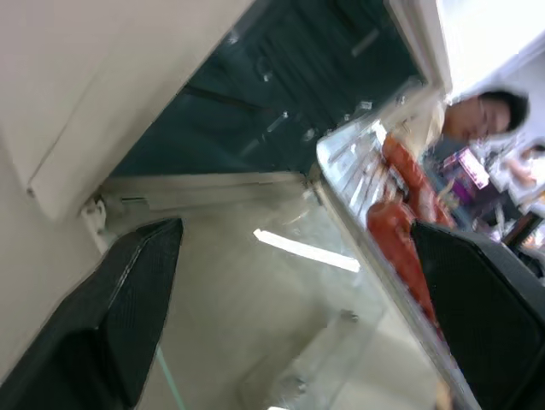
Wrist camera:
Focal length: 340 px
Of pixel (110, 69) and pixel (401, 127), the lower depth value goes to pixel (110, 69).
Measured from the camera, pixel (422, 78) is 297 millimeters away.
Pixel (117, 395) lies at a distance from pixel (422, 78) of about 321 millimeters.
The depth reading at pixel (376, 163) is 262 millimeters.
